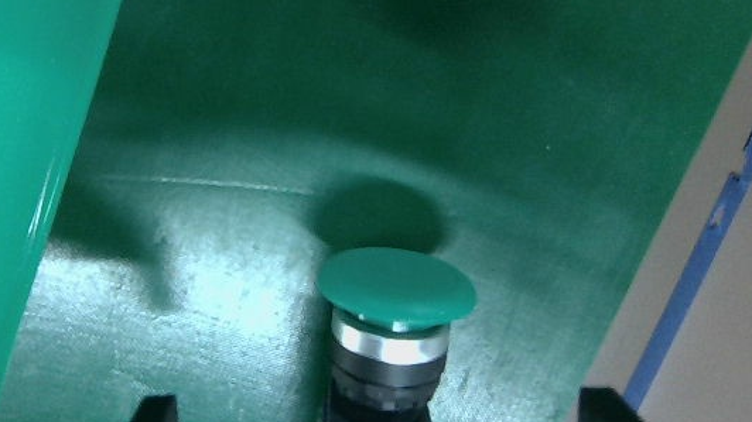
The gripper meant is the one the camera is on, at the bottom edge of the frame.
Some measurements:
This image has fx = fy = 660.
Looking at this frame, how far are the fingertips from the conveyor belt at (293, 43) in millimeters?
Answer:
90 millimeters
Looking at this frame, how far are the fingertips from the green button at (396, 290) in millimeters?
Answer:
29 millimeters
